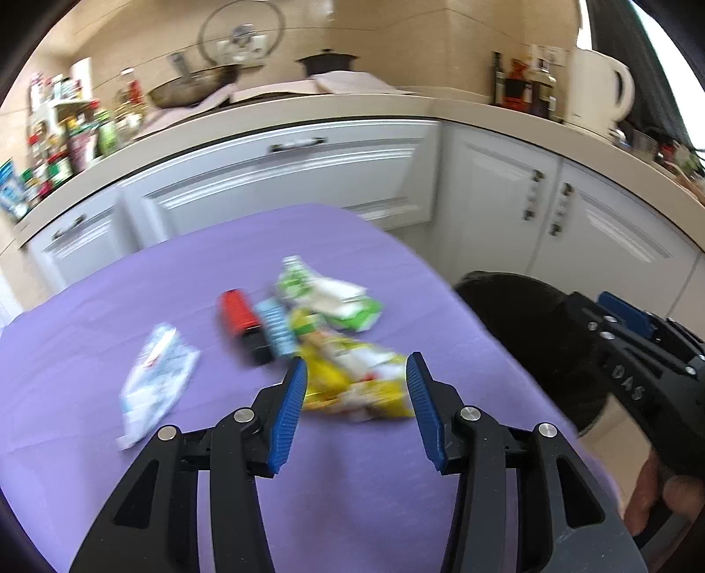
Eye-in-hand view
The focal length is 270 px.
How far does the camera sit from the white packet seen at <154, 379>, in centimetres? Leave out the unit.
14.5
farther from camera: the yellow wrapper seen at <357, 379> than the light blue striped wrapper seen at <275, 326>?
No.
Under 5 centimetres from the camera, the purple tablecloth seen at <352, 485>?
No.
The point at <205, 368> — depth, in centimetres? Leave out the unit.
17.7
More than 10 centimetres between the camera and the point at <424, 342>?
Yes.
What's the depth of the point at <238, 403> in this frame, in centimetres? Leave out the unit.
15.8
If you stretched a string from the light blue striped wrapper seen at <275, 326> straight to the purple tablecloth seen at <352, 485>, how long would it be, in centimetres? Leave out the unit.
12.1
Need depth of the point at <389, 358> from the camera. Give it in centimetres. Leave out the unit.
16.4
